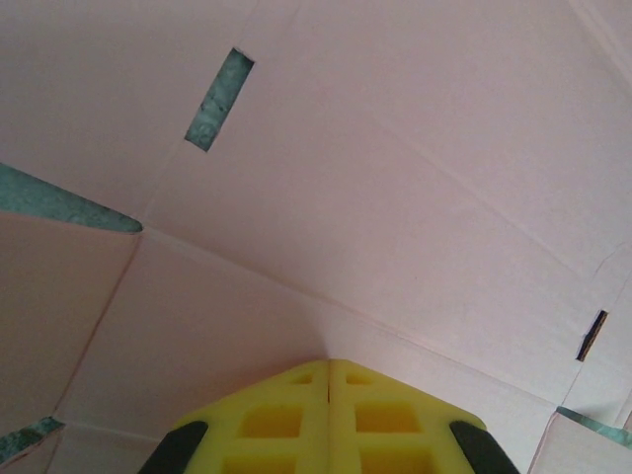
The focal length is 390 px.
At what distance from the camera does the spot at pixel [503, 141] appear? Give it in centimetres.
Around 10.3 cm.

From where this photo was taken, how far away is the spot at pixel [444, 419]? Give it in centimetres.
Around 6.3 cm.

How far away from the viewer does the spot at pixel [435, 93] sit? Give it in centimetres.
It's about 9.2 cm away.

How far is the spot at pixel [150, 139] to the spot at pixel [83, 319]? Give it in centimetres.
Estimated: 3.6 cm.

